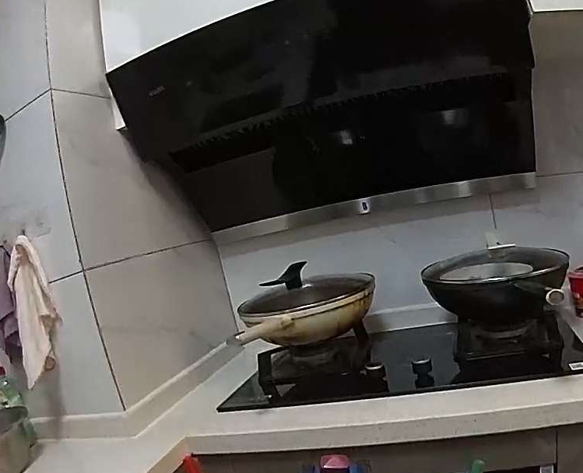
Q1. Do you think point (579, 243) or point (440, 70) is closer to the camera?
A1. Point (440, 70).

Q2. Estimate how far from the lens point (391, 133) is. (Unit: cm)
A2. Roughly 110.9 cm.

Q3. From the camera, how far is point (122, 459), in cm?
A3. Roughly 79.0 cm.

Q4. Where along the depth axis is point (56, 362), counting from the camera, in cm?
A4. Roughly 95.2 cm.

